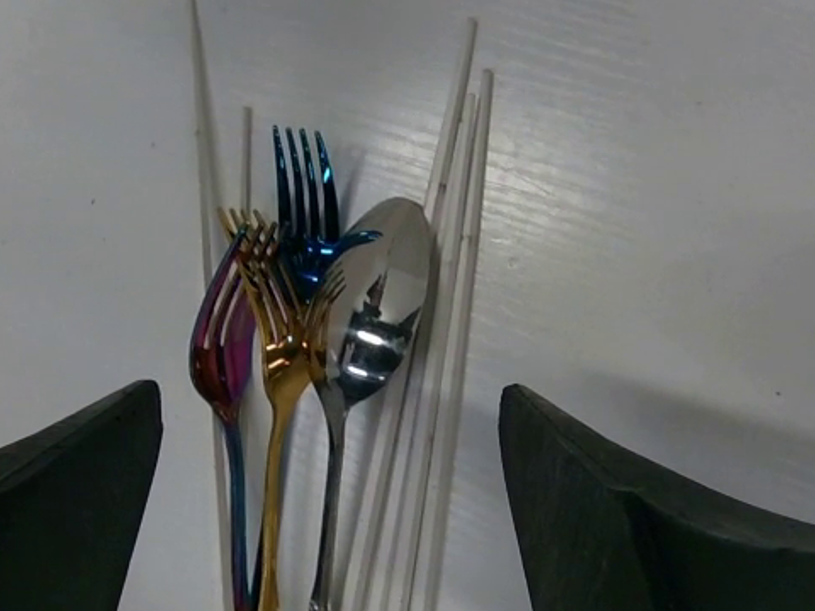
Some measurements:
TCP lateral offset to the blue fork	0.8 cm to the left
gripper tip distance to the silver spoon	6.8 cm
